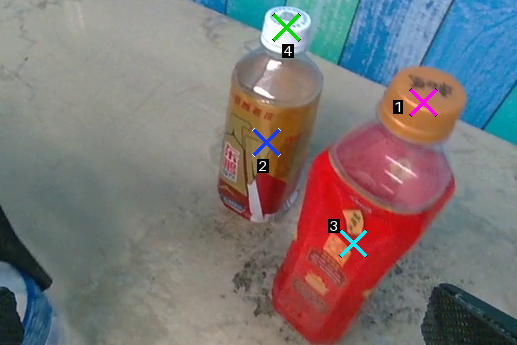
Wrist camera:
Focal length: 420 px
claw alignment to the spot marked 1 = right by 0.078 metres, up by 0.020 metres
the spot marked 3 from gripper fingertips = 0.140 metres
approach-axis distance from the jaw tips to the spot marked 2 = 0.205 metres
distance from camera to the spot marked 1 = 0.161 metres
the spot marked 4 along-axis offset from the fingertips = 0.196 metres
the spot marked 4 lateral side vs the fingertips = right
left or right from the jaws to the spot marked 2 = right
